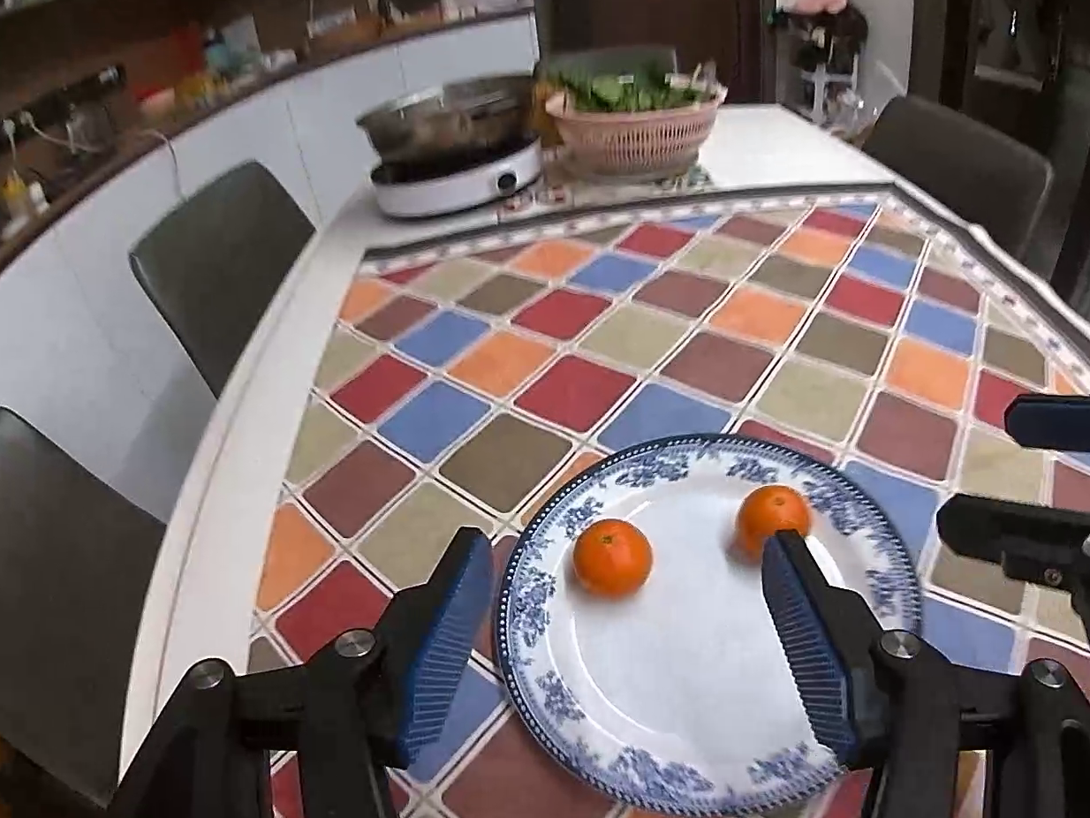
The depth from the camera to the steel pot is 56.3 cm.
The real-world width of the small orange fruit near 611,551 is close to 3.8 cm.
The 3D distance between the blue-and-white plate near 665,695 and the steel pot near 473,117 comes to 61.4 cm.
